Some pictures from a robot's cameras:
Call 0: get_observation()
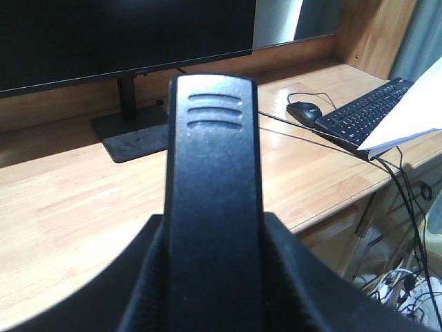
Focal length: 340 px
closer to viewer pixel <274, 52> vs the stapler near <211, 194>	stapler near <211, 194>
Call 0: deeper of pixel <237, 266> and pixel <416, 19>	pixel <416, 19>
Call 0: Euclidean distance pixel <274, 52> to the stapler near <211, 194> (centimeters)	106
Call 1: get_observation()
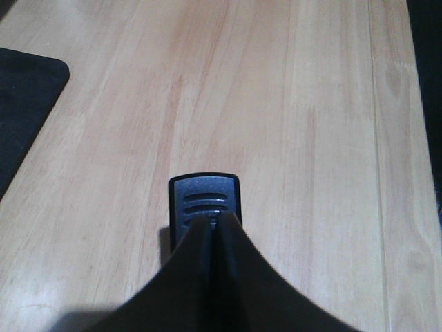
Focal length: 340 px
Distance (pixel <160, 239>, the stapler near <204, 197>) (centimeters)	11
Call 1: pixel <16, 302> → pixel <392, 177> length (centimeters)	28
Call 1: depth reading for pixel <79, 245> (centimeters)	24
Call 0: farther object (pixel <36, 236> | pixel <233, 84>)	pixel <36, 236>
